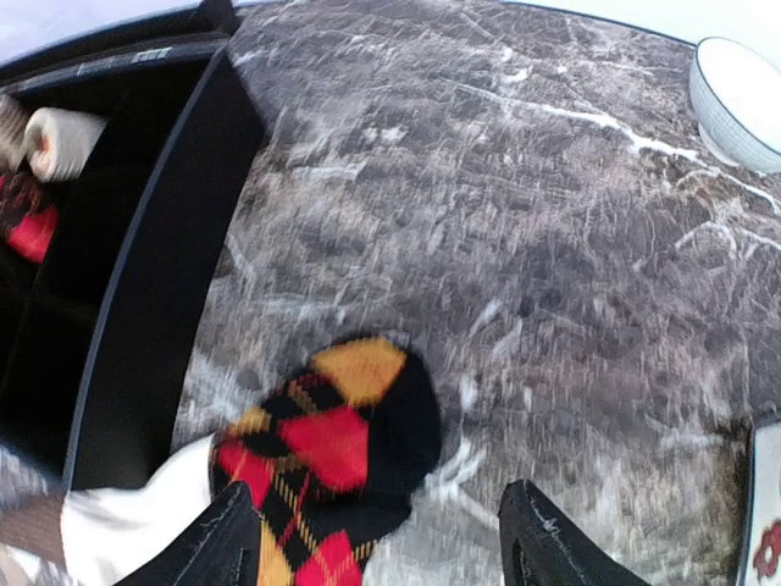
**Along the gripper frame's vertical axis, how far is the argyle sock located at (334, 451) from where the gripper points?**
In the tool frame, the vertical correction needed to align with the argyle sock located at (334, 451) is 4.6 cm down.

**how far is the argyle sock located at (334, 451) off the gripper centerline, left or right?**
Taken left-right from the claw, the argyle sock located at (334, 451) is located 1.9 cm to the left.

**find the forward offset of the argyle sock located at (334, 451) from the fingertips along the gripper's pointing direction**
The gripper's remaining advance to be level with the argyle sock located at (334, 451) is 6.2 cm.

